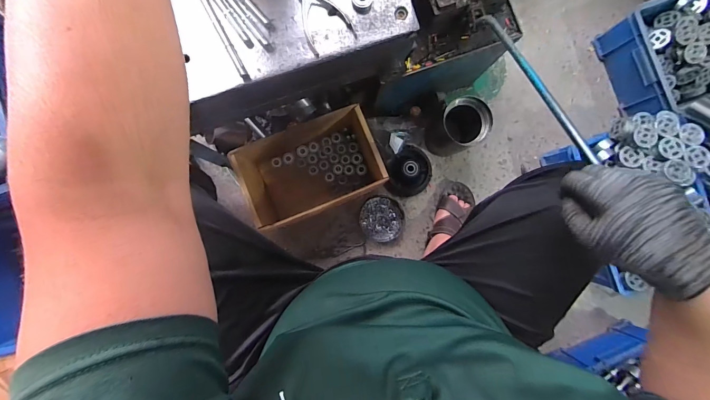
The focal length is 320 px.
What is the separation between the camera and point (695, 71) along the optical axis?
0.865 metres

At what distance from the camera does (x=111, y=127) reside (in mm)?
177

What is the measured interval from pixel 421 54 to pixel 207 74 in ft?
1.381

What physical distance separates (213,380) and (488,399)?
214 mm

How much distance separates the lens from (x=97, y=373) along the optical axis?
6.51 inches

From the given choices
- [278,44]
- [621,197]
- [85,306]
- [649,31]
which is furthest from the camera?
[649,31]

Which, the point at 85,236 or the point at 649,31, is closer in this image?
the point at 85,236

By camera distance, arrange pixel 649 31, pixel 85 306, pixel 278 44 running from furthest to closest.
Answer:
1. pixel 649 31
2. pixel 278 44
3. pixel 85 306

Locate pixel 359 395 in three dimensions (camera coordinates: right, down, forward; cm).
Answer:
(0.4, 16.4, 27.3)

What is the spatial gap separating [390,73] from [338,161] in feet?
1.116

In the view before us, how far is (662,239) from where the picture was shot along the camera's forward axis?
0.978ft

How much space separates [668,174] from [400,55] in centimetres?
70.1

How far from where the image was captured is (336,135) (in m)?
0.889

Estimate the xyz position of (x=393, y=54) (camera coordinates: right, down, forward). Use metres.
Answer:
(0.068, -0.255, 0.568)

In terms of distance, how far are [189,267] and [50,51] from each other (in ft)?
0.457

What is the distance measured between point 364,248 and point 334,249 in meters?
0.084

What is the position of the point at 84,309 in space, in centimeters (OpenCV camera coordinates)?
(-14.1, 5.7, 17.0)

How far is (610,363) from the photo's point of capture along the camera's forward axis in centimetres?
81.7

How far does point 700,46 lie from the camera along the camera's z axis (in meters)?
0.841

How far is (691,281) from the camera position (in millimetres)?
286

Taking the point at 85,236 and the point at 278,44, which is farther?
the point at 278,44

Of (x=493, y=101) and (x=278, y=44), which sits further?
(x=493, y=101)

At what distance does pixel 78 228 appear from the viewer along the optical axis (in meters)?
0.171
